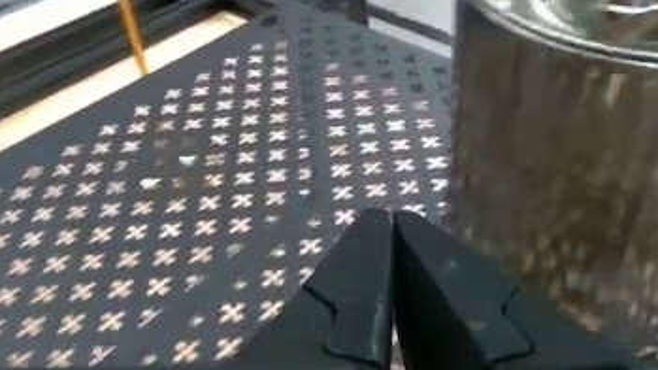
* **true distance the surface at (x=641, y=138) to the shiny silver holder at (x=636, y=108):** 0.8 cm
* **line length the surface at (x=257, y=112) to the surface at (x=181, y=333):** 10.5 cm
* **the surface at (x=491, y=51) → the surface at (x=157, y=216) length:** 12.5 cm
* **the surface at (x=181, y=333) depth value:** 17.3 cm
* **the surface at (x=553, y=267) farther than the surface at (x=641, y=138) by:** 3.4 cm
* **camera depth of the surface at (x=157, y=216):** 20.8 cm
